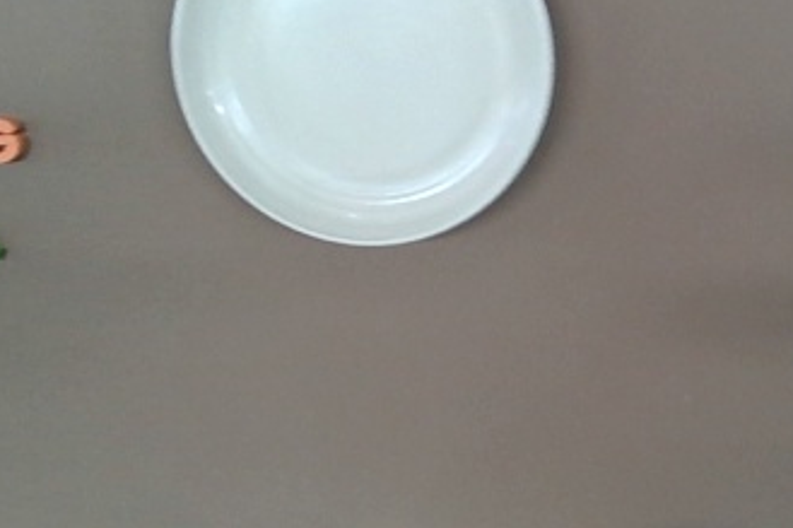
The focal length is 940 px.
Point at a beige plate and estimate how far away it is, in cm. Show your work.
Pixel: (362, 54)
Opposite edges: (169, 55), (555, 55)
Apparent size = 555 − 169 = 386 px
Actual size ≈ 20.1 cm
Distance = focal length × actual size ÷ apparent size = 940 × 20.1 ÷ 386 = 48.9 cm
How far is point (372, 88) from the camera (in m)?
0.510
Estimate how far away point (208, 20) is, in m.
0.492
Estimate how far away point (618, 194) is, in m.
0.526
